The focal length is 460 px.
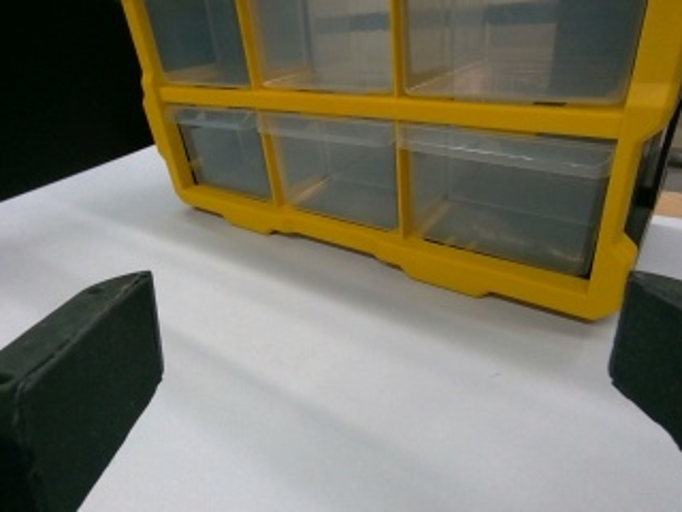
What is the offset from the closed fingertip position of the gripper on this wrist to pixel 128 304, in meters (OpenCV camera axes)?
(-0.046, 0.002, -0.031)

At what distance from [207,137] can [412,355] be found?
27.4 cm

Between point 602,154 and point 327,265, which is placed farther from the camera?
point 327,265

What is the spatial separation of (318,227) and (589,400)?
0.22 meters

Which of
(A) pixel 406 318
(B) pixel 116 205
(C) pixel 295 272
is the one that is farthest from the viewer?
(B) pixel 116 205

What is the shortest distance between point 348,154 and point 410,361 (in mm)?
151

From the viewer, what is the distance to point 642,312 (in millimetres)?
84

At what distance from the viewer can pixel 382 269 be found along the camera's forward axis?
0.34 meters

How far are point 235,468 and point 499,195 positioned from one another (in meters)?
0.20

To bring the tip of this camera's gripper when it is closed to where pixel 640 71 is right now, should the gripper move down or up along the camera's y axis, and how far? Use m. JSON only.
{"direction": "up", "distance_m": 0.084}

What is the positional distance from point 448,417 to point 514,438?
0.099 feet

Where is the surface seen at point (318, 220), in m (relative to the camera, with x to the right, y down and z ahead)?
(-0.018, -0.027, 0.363)

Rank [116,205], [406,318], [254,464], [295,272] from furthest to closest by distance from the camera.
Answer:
[116,205] > [295,272] > [406,318] > [254,464]

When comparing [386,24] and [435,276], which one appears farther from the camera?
[435,276]

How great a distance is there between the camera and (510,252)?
28.2 centimetres

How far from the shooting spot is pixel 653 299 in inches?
3.20

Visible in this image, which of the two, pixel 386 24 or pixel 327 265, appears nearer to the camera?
pixel 386 24

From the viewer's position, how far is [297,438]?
220 mm

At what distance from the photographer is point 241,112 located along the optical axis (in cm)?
35.4

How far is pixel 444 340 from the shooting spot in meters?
0.26

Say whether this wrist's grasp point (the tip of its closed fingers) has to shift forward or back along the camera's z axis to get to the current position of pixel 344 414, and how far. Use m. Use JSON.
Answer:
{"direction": "forward", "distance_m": 0.115}

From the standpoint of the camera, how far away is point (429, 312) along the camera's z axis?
0.29 m

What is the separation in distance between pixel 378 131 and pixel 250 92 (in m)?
0.11

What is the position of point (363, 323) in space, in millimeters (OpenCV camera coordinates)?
(14, 41, 286)

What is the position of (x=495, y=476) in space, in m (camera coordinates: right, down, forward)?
(0.064, 0.092, 0.191)

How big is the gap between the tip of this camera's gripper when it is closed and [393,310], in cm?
18.5

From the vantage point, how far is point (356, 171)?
1.072 ft
